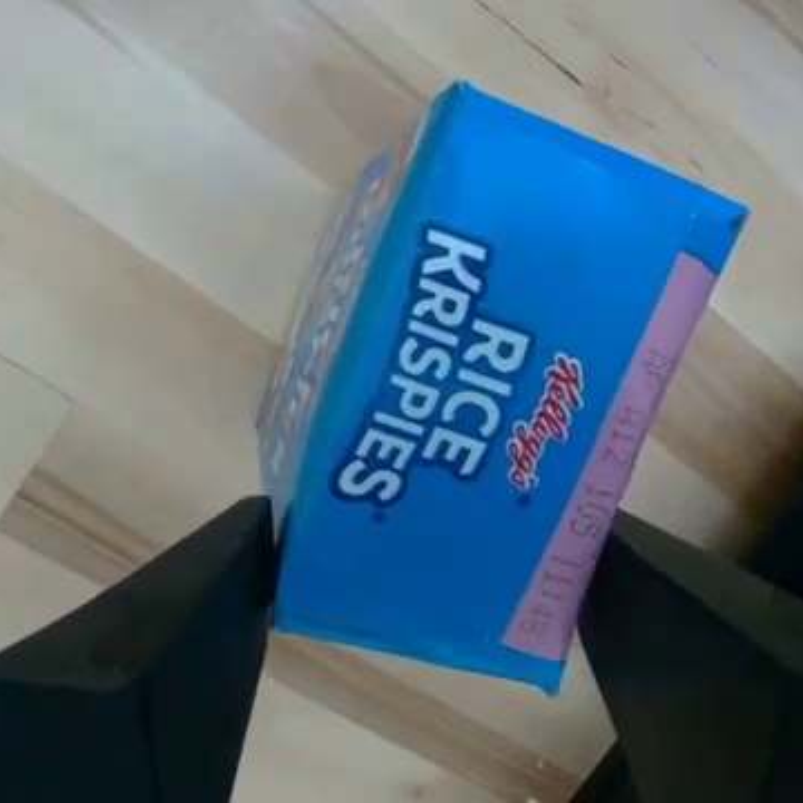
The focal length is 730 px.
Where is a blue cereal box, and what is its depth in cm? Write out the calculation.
Position in the image: (520, 255)
Endpoints: (365, 646), (571, 133)
Size in the image = sqrt((571 - 365)^2 + (646 - 133)^2) = 553 px
Real size: about 6.9 cm
Distance from the camera = focal length * real size / size in the image = 730 * 6.9 / 553 = 9.1 cm
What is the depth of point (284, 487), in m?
0.103
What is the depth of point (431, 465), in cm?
9.1
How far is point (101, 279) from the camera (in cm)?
19.6
